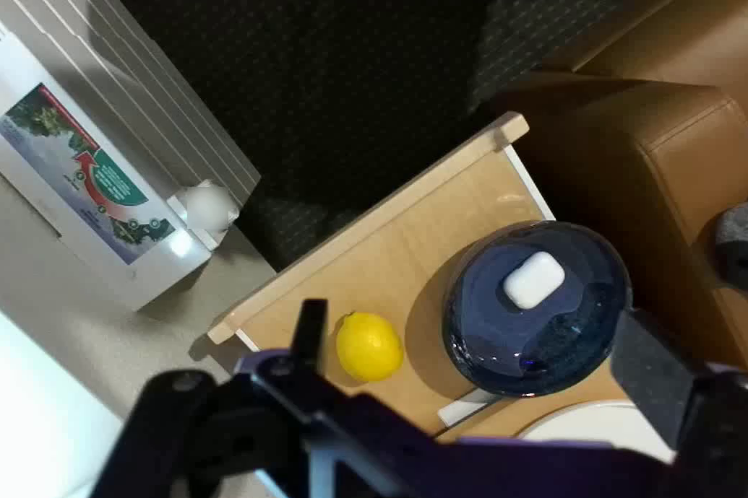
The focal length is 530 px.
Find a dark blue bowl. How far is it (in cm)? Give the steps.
Pixel: (526, 352)
Edges: (494, 392), (572, 225)
Size in the image = √((572 − 494)² + (392 − 225)²) = 184 px
Real size ≈ 18.3 cm
Depth = focal length × real size / size in the image = 530 × 18.3 / 184 = 52.7 cm
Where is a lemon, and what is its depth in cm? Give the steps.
Pixel: (368, 345)
Edges: (357, 312), (379, 380)
Size in the image = √((379 − 357)² + (380 − 312)²) = 71 px
Real size ≈ 7.5 cm
Depth = focal length × real size / size in the image = 530 × 7.5 / 71 = 56.0 cm
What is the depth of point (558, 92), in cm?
80.5
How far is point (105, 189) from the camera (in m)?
0.60
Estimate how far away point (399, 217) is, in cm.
54.4
